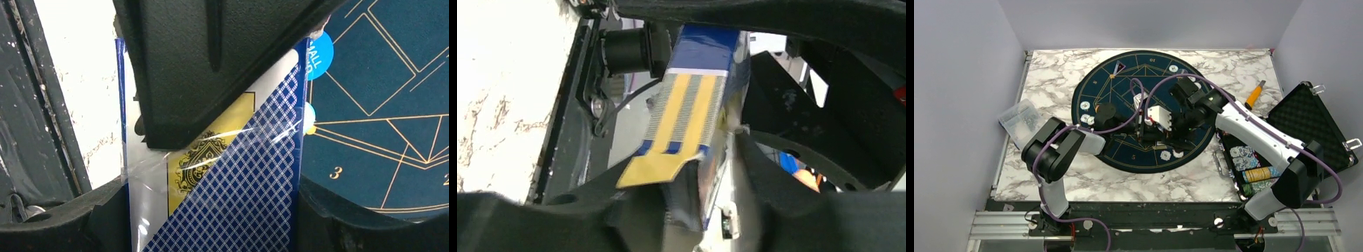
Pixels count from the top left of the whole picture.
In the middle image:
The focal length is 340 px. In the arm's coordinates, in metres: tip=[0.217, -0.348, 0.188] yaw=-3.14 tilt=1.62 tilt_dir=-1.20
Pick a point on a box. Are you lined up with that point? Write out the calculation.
Box: pixel (690, 114)
Spot straight below the gripper: (702, 134)
Error right in the picture ~ -0.032 m
Error up in the picture ~ -0.034 m (as if seen from straight overhead; perspective puts the point's pixel above the landing spot)
Picture right, in the arm's axes = (cos(yaw), sin(yaw)) = (cos(-3.14), sin(-3.14)) = (-1.000, -0.002)
Picture up, in the arm's axes = (-sin(yaw), cos(yaw)) = (0.002, -1.000)
Move = error right * picture right + error up * picture up = -0.032 * (-1.000, -0.002) + (-0.034) * (0.002, -1.000) = (0.032, 0.034) m
Goal = tip + move = (0.217, -0.348) + (0.032, 0.034) = (0.249, -0.314) m
Length of the move = sqrt(0.032**2 + 0.034**2) = 0.047 m
Lined up (within 0.02 m)? 0.047 >= 0.02, so no
